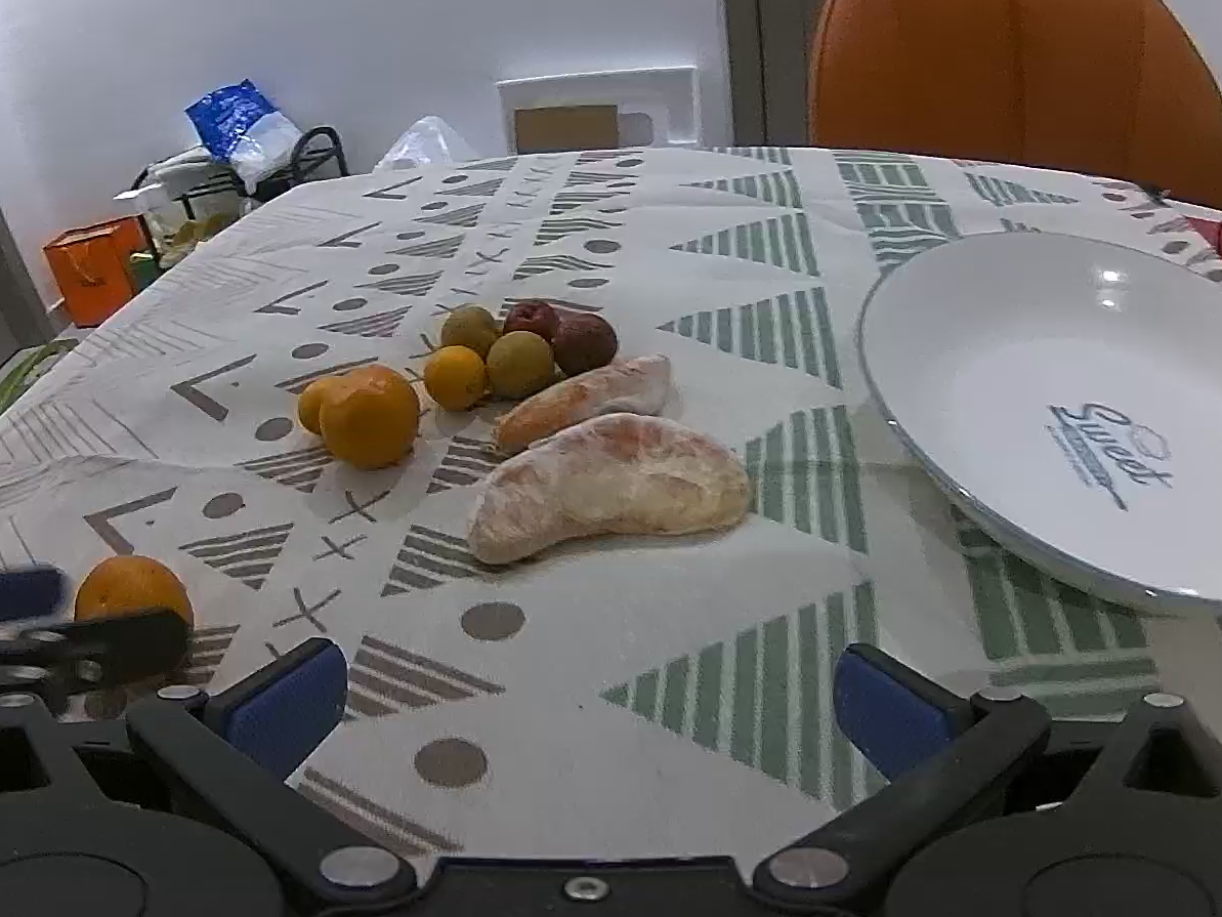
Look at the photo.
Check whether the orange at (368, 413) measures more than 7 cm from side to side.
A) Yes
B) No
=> B
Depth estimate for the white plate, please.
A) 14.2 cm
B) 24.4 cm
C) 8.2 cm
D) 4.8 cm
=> B
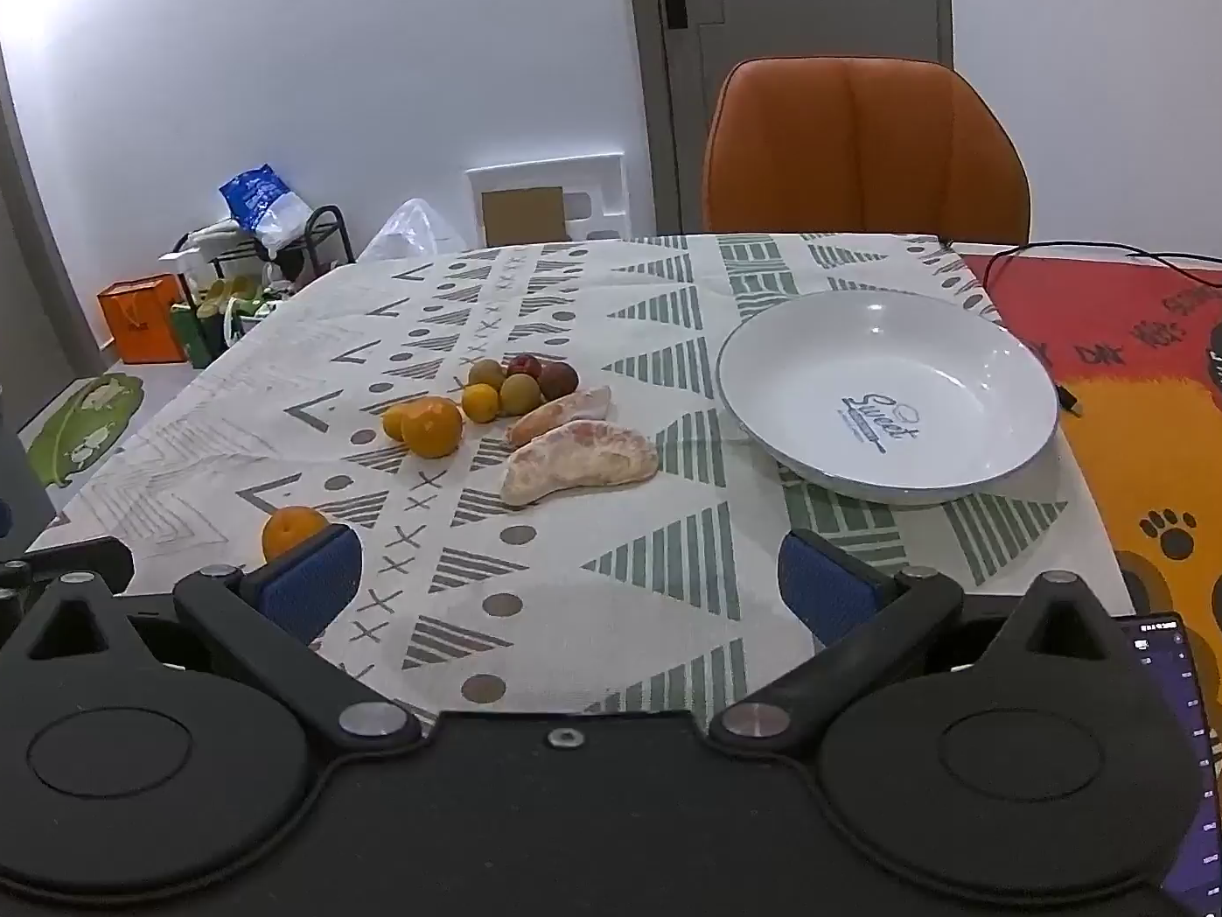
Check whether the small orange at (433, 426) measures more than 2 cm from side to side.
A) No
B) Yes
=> B
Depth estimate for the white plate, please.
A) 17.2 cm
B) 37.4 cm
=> B
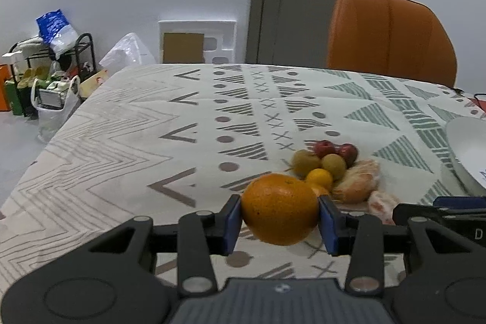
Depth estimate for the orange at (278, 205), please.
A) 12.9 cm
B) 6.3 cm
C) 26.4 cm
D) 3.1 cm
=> A
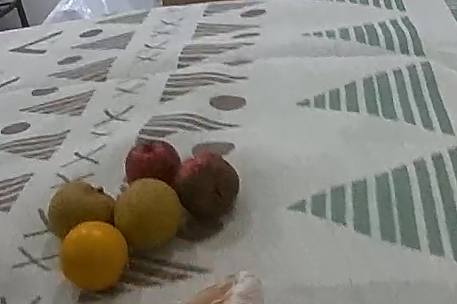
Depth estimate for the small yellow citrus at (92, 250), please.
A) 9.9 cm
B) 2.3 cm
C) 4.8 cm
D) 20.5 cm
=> D
